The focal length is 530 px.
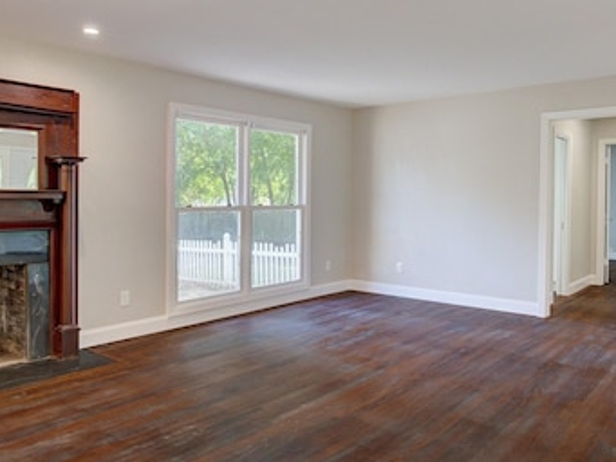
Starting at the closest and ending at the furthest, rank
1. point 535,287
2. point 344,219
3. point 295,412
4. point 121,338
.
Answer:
1. point 295,412
2. point 121,338
3. point 535,287
4. point 344,219

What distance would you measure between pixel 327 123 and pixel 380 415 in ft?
14.5

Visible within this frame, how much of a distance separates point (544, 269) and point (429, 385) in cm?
264

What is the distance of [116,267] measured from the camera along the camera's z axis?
15.6 ft

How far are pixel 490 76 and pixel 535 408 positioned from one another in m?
3.24

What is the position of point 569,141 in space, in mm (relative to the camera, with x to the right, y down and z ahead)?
(3426, -1183, 6818)

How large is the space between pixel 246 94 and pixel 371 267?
290 centimetres

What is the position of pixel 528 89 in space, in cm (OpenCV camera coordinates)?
(240, -155, 564)

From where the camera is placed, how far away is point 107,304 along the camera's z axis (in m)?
4.70

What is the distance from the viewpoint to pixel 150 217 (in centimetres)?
496

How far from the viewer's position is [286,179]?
21.1ft

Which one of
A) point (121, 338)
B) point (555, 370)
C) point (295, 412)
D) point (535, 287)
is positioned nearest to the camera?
point (295, 412)

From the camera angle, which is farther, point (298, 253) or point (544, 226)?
point (298, 253)

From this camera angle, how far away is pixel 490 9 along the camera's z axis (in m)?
3.29

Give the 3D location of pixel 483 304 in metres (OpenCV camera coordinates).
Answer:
(2.01, 0.82, 6.11)

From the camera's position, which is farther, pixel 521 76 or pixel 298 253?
pixel 298 253

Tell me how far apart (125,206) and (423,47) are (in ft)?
9.59

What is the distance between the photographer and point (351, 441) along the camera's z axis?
2.90 metres

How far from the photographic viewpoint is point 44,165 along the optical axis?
4.20 m

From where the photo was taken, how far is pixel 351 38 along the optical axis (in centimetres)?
393

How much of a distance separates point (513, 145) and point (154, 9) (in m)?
4.11

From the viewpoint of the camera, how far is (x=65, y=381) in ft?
12.4

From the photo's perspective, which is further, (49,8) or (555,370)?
(555,370)
